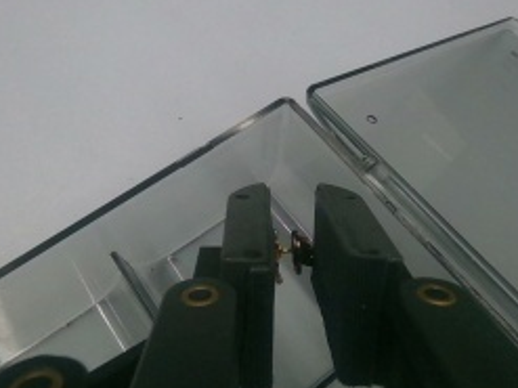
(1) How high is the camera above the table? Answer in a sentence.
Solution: The camera is 0.146 m above the table.
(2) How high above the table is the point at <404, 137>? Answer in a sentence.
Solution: Relative to the table, the height of the point at <404, 137> is 0.000 m.
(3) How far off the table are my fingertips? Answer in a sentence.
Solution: The fingertips are 0.043 m off the table.
